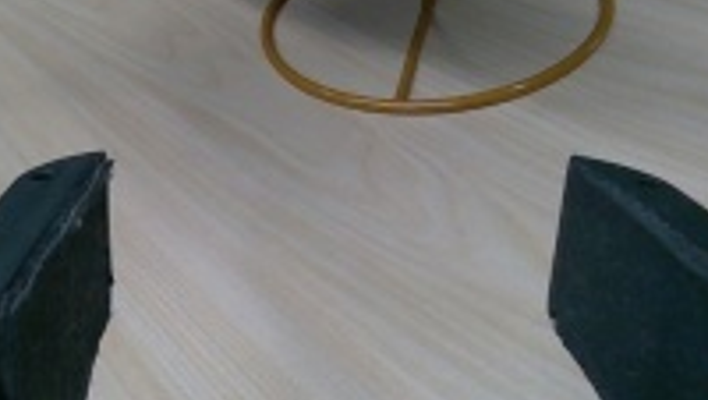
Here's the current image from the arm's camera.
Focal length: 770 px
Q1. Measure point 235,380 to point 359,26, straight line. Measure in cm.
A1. around 19 cm

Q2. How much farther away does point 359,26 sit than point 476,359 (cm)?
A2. around 13 cm

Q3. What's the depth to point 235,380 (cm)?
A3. around 23 cm

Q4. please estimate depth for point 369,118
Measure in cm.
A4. around 31 cm

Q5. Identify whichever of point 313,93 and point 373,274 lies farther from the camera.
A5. point 313,93

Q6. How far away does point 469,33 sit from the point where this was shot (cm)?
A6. around 35 cm

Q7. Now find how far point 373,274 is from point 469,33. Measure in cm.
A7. around 14 cm

